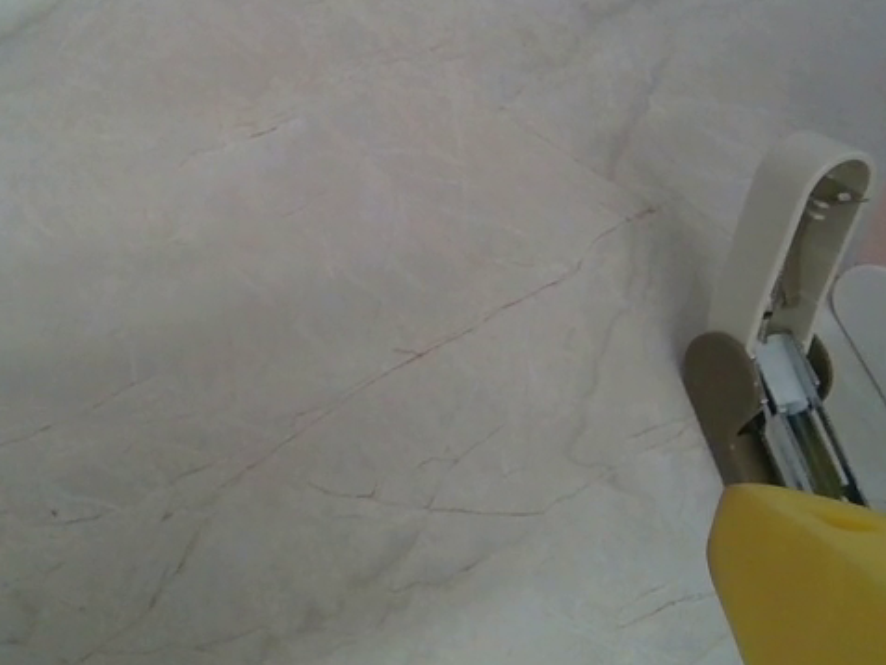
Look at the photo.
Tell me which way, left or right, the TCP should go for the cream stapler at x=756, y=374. right
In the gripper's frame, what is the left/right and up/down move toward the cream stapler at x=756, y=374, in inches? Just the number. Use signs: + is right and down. (4.3, 1.6)
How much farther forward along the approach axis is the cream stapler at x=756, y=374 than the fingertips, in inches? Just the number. 3.5
